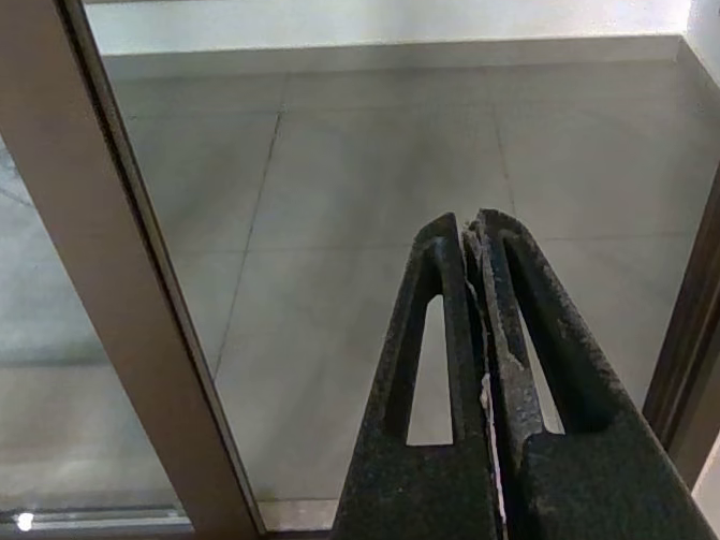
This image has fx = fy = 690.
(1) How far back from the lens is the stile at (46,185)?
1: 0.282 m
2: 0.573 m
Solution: 2
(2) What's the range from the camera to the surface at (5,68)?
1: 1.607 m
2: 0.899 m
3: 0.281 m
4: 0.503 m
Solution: 4
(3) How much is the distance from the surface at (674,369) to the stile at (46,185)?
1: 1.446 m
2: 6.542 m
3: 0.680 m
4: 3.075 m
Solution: 3
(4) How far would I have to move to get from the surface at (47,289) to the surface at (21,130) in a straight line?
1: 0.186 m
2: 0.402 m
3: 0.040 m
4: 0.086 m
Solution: 1
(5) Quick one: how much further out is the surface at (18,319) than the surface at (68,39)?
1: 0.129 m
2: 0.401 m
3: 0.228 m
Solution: 3
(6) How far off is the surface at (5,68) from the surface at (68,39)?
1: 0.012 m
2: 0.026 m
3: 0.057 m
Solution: 3
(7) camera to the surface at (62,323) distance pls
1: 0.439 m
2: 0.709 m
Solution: 2
